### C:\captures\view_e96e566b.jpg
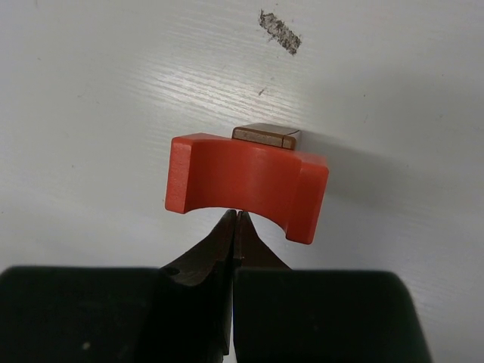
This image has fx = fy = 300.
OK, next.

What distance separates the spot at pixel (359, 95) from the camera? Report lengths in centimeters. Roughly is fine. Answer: 17 cm
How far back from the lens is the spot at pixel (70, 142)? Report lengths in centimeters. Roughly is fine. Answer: 22 cm
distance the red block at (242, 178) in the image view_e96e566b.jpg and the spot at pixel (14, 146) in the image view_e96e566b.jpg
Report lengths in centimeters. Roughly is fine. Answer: 22 cm
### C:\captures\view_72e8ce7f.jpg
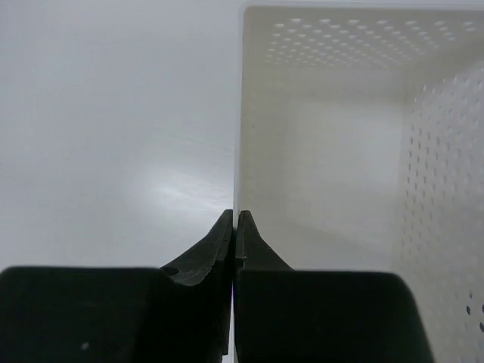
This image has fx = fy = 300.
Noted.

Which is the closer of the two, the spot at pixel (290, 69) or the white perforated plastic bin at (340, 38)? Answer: the white perforated plastic bin at (340, 38)
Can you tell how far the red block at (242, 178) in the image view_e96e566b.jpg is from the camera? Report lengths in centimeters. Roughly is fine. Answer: 12 cm
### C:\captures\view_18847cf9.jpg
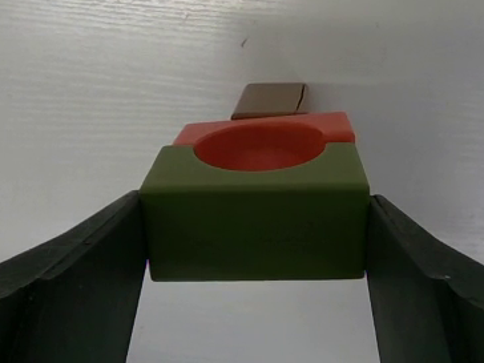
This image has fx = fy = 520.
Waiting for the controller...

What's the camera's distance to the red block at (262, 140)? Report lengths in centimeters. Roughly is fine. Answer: 17 cm
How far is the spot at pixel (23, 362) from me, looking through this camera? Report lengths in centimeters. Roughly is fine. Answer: 8 cm
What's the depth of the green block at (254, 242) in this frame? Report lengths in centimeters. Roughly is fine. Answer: 14 cm
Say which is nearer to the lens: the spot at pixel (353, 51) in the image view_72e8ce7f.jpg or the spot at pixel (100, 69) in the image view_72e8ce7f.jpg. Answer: the spot at pixel (353, 51) in the image view_72e8ce7f.jpg
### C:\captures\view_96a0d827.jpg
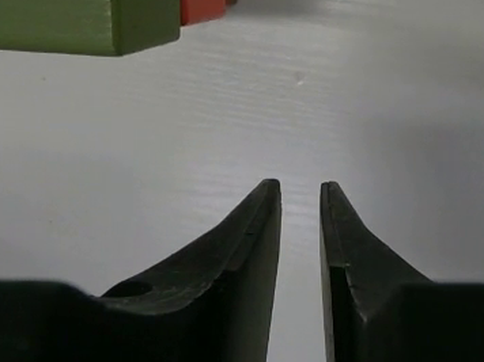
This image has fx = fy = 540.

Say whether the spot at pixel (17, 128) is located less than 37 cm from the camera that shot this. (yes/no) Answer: yes
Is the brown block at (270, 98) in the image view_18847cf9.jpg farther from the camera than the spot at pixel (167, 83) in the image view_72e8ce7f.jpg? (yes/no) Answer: no
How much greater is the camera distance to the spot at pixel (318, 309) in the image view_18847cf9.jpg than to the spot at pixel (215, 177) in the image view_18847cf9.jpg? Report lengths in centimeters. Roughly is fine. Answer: 15 cm
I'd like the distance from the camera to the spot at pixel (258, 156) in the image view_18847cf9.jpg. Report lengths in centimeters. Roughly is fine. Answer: 17 cm
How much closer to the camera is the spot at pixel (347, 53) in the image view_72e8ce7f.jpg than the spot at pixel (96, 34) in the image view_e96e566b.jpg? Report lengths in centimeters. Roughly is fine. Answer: 3 cm
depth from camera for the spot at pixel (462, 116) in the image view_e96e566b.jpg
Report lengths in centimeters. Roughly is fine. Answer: 17 cm
